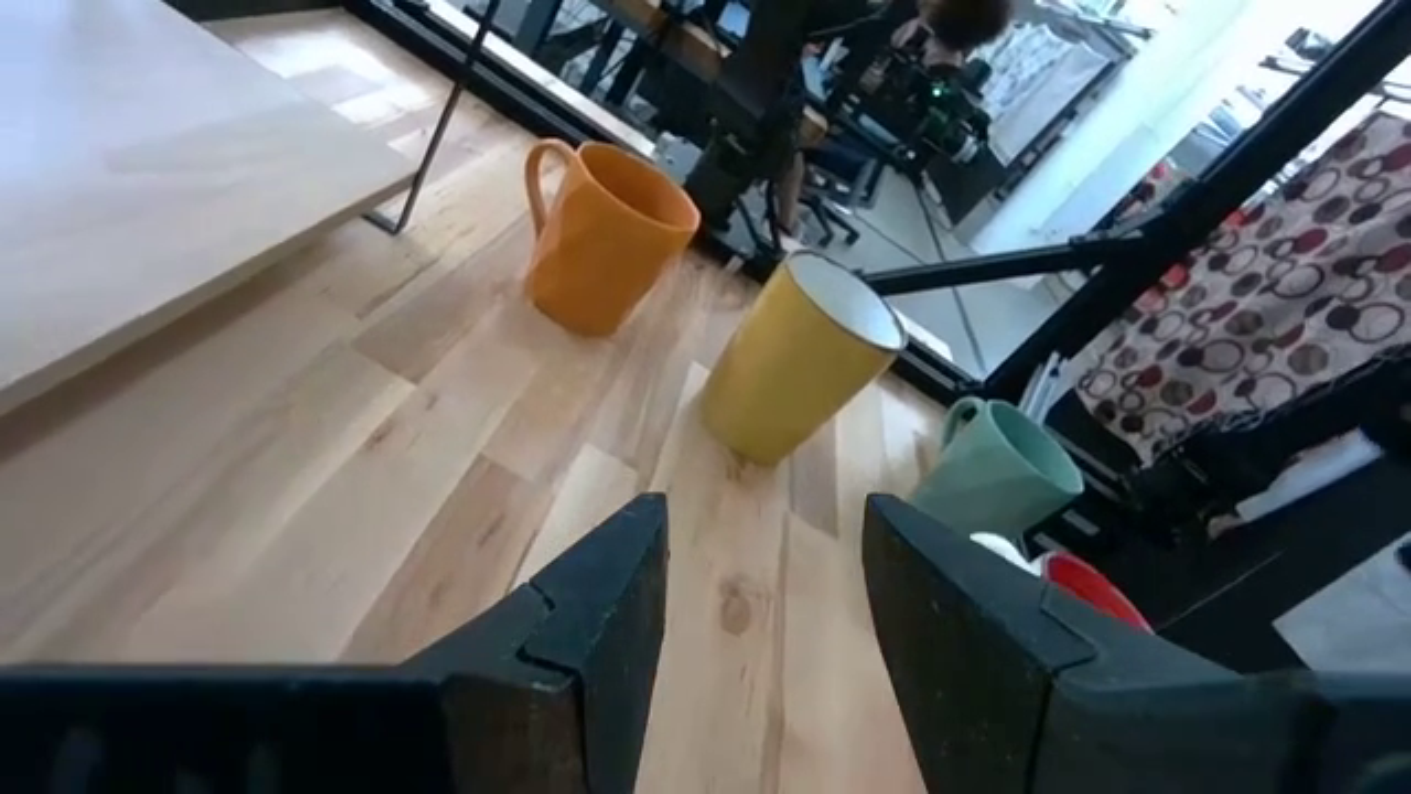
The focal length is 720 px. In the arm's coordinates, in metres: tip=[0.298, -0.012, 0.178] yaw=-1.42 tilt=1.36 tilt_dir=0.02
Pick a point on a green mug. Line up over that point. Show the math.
Green mug: pixel (1002, 481)
Spot straight below the gripper: below the image
Error right in the image ~ 0.291 m
Error up in the image ~ 0.298 m
Image right, in the arm's axes = (cos(yaw), sin(yaw)) = (cos(-1.42), sin(-1.42)) = (0.150, -0.989)
Image up, in the arm's axes = (-sin(yaw), cos(yaw)) = (0.989, 0.150)
Move = error right * image right + error up * image up = 0.291 * (0.150, -0.989) + 0.298 * (0.989, 0.150) = (0.338, -0.243) m
Target = tip + move = (0.298, -0.012) + (0.338, -0.243) = (0.636, -0.255) m
Length of the move = sqrt(0.338**2 + (-0.243)**2) = 0.416 m
Lined up before moving (within 0.02 m)? 0.416 >= 0.02, so no
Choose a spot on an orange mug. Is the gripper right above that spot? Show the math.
Orange mug: pixel (614, 230)
Spot straight below the gripper: below the image
Error right in the image ~ -0.018 m
Error up in the image ~ 0.327 m
Image right, in the arm's axes = (cos(yaw), sin(yaw)) = (cos(-1.42), sin(-1.42)) = (0.150, -0.989)
Image up, in the arm's axes = (-sin(yaw), cos(yaw)) = (0.989, 0.150)
Move = error right * image right + error up * image up = -0.018 * (0.150, -0.989) + 0.327 * (0.989, 0.150) = (0.321, 0.067) m
Target = tip + move = (0.298, -0.012) + (0.321, 0.067) = (0.619, 0.055) m
Length of the move = sqrt(0.321**2 + 0.067**2) = 0.328 m
Lined up (within 0.02 m)? 0.328 >= 0.02, so no
